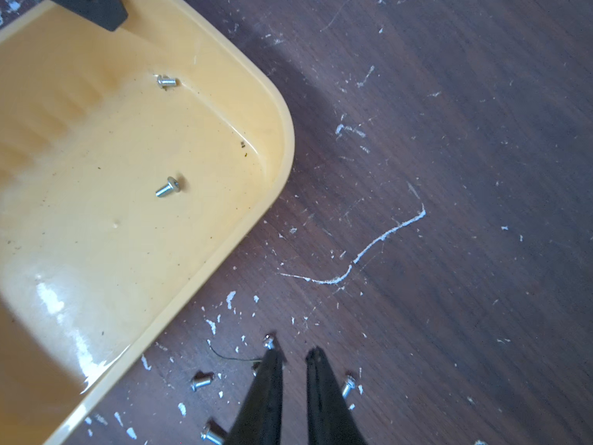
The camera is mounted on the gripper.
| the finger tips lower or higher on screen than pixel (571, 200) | lower |
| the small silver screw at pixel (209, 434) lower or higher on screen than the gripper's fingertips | lower |
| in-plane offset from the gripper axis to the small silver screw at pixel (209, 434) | left 2.3 inches and down 4.8 inches |
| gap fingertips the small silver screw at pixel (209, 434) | 5.6 inches |
